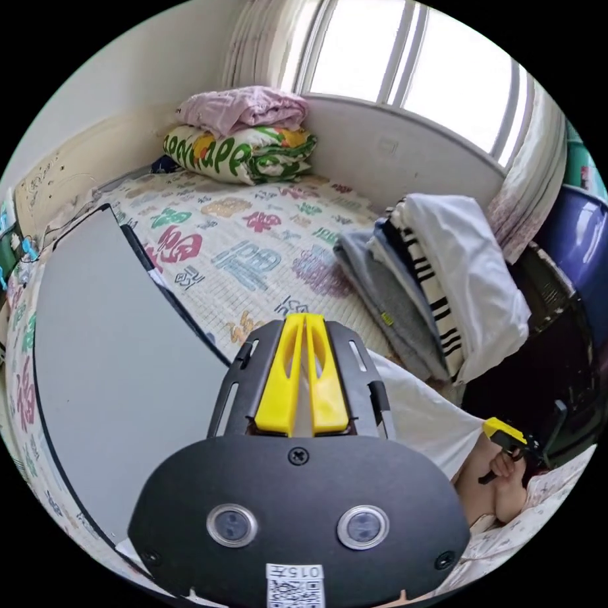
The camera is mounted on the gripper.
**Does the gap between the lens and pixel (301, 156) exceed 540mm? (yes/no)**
yes

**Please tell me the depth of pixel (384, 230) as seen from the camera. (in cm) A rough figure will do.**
about 45cm

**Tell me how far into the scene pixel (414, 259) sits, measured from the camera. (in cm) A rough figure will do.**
about 38cm

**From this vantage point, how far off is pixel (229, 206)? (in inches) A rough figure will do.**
about 30in

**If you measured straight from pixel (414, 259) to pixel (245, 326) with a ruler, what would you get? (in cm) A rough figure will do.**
about 41cm

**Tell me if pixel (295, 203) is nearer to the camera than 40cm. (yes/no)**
no

